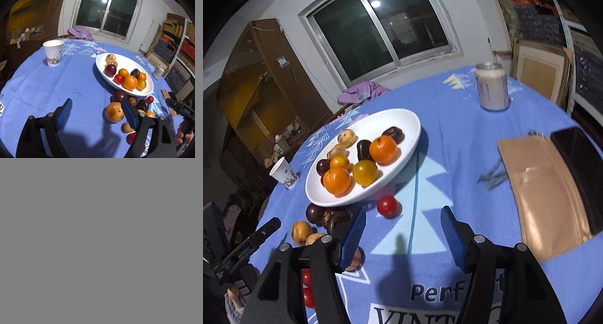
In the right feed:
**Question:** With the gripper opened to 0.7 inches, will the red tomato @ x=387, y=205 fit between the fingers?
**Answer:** no

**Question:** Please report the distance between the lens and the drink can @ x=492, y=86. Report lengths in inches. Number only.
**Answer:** 8.3

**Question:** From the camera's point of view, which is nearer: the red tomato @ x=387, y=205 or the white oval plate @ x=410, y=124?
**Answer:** red tomato

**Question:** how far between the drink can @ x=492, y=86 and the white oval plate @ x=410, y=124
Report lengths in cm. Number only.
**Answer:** 17.3

